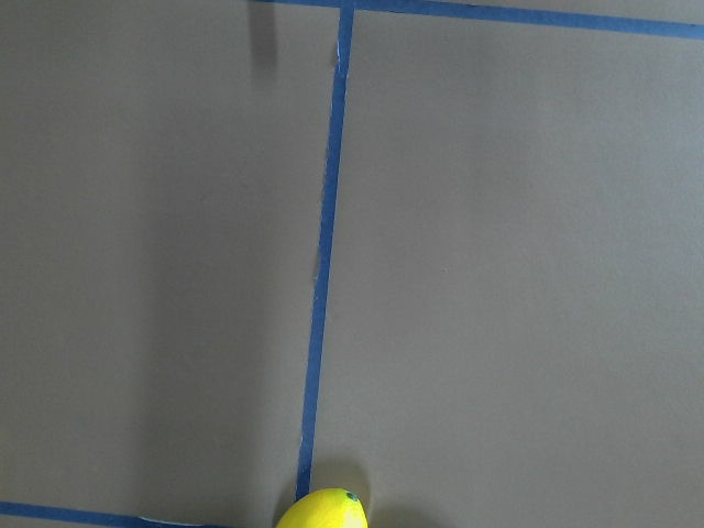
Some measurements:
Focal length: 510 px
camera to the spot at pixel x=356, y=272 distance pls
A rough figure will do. 37cm
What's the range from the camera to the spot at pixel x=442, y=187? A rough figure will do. 37cm
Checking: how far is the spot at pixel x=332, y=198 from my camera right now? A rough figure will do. 37cm
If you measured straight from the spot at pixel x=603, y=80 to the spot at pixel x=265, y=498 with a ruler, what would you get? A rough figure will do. 39cm
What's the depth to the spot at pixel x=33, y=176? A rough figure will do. 37cm
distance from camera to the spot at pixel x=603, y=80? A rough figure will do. 36cm
